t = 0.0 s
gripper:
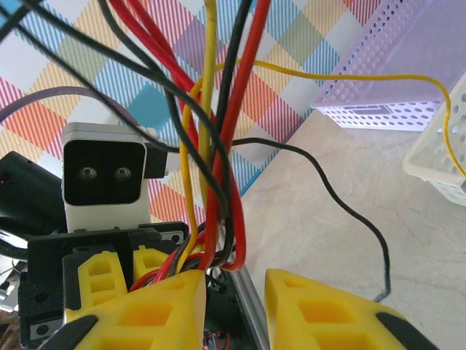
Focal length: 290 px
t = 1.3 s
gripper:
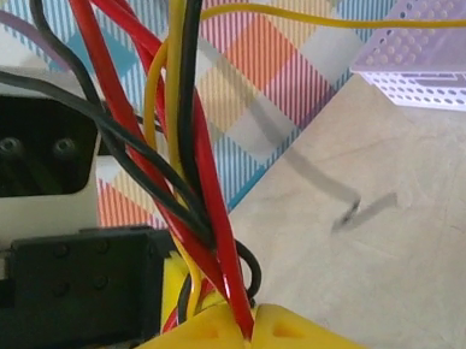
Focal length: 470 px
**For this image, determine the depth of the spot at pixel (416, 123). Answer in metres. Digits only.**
0.538

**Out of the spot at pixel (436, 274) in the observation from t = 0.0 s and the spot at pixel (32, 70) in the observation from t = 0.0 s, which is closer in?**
spot at pixel (436, 274) in the observation from t = 0.0 s

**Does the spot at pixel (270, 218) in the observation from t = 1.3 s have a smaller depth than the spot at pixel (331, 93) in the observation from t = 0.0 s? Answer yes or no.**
no

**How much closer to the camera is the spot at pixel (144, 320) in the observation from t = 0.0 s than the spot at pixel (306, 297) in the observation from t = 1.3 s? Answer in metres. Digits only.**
0.429

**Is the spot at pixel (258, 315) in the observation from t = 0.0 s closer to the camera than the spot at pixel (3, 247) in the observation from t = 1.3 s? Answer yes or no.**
no

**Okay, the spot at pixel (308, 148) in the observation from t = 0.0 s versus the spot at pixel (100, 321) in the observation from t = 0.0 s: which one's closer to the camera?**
spot at pixel (100, 321) in the observation from t = 0.0 s

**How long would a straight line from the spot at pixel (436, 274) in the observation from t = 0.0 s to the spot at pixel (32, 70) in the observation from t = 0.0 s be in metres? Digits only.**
0.749

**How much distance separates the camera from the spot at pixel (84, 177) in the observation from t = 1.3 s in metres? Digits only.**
0.180

